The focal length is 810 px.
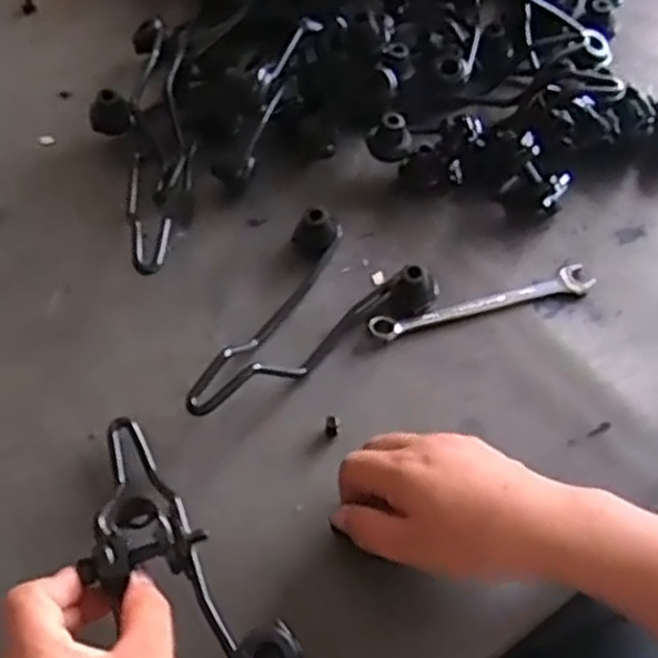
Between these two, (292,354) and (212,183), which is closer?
(292,354)

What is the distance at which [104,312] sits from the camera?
1.936ft

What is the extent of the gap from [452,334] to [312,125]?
0.207 m

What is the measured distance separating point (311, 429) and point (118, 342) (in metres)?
0.157

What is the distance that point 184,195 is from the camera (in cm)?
65.8

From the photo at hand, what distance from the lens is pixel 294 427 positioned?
0.528m

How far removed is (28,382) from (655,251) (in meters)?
0.474

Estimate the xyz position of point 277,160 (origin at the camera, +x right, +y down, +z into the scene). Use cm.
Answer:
(-4.1, -13.7, 66.8)

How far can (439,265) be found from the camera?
0.605 meters

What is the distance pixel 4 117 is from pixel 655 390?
1.882ft

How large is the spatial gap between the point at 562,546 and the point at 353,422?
0.565ft

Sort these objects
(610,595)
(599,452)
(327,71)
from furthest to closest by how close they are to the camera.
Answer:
(327,71), (599,452), (610,595)

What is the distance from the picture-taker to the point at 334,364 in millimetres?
564

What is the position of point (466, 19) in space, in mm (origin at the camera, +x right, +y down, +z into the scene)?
(122, -274, 729)

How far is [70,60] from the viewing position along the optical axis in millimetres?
746

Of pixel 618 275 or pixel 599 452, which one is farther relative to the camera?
pixel 618 275

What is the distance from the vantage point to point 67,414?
0.548 m

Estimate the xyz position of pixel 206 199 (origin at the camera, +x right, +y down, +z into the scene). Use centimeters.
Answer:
(-9.8, -10.4, 65.8)

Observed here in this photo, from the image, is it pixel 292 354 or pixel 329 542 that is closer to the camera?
pixel 329 542

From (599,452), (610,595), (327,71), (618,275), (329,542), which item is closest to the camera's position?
(610,595)

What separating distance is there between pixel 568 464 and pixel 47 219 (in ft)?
1.403

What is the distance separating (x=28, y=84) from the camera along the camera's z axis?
2.403ft

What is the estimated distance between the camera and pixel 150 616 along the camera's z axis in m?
0.401
